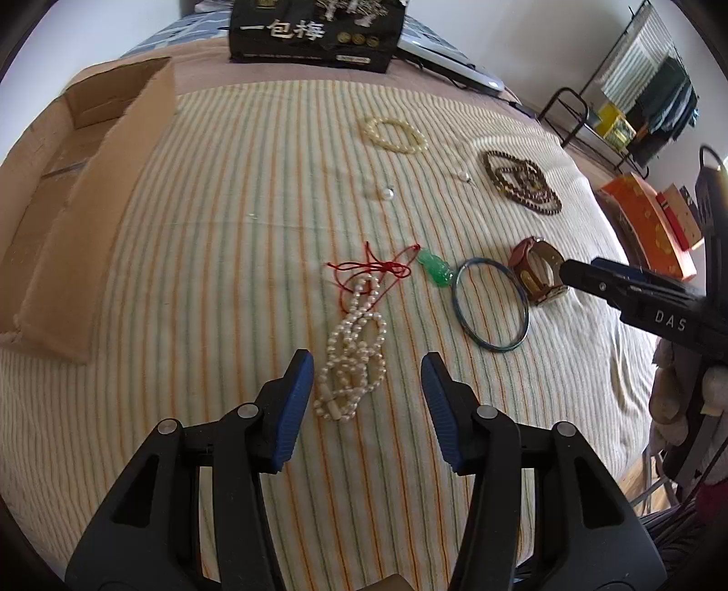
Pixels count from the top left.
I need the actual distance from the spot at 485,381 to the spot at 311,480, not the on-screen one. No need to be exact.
12 centimetres
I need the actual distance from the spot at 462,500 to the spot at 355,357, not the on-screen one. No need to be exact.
11 centimetres
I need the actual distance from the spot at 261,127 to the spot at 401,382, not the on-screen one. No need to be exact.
23 centimetres
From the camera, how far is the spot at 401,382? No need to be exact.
14 centimetres
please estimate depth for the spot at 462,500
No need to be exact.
12 centimetres
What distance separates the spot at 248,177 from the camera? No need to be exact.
18 centimetres
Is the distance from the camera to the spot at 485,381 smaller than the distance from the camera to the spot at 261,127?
yes
